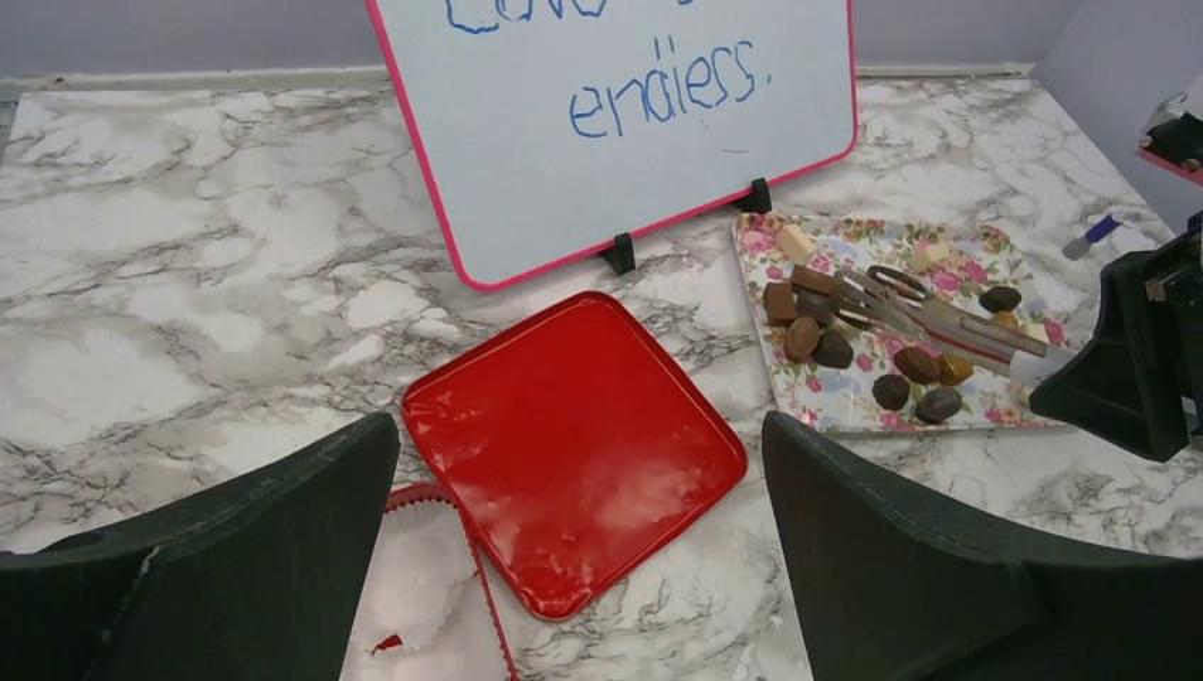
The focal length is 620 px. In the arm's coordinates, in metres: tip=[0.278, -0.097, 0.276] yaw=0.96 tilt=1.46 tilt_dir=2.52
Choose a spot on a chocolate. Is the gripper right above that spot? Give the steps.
Chocolate: pixel (803, 332)
Where the gripper would land: (520, 619)
Offset right in the image ≈ 0.204 m
Offset up in the image ≈ 0.210 m
Image right, in the arm's axes = (cos(yaw), sin(yaw)) = (cos(0.96), sin(0.96)) = (0.574, 0.819)
Image up, in the arm's axes = (-sin(yaw), cos(yaw)) = (-0.819, 0.574)
Move = offset right × image right + offset up × image up = 0.204 × (0.574, 0.819) + 0.210 × (-0.819, 0.574) = (-0.055, 0.288) m
Goal = tip + move = (0.278, -0.097) + (-0.055, 0.288) = (0.223, 0.191) m
Length of the move = √((-0.055)² + 0.288²) = 0.293 m
Lined up (within 0.02 m)? 0.293 ≥ 0.02, so no
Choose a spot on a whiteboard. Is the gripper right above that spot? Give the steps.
Whiteboard: pixel (603, 114)
Where the gripper would land: (520, 619)
Offset right in the image ≈ 0.032 m
Offset up in the image ≈ 0.335 m
Image right, in the arm's axes = (cos(yaw), sin(yaw)) = (cos(0.96), sin(0.96)) = (0.574, 0.819)
Image up, in the arm's axes = (-sin(yaw), cos(yaw)) = (-0.819, 0.574)
Move = offset right × image right + offset up × image up = 0.032 × (0.574, 0.819) + 0.335 × (-0.819, 0.574) = (-0.256, 0.218) m
Goal = tip + move = (0.278, -0.097) + (-0.256, 0.218) = (0.022, 0.121) m
Length of the move = √((-0.256)² + 0.218²) = 0.336 m
Lined up (within 0.02 m)? 0.336 ≥ 0.02, so no
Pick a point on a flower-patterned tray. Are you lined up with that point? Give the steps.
Flower-patterned tray: pixel (820, 393)
Where the gripper would land: (520, 619)
Offset right in the image ≈ 0.221 m
Offset up in the image ≈ 0.168 m
Image right, in the arm's axes = (cos(yaw), sin(yaw)) = (cos(0.96), sin(0.96)) = (0.574, 0.819)
Image up, in the arm's axes = (-sin(yaw), cos(yaw)) = (-0.819, 0.574)
Move = offset right × image right + offset up × image up = 0.221 × (0.574, 0.819) + 0.168 × (-0.819, 0.574) = (-0.011, 0.277) m
Goal = tip + move = (0.278, -0.097) + (-0.011, 0.277) = (0.267, 0.180) m
Length of the move = √((-0.011)² + 0.277²) = 0.277 m
Lined up (within 0.02 m)? 0.277 ≥ 0.02, so no
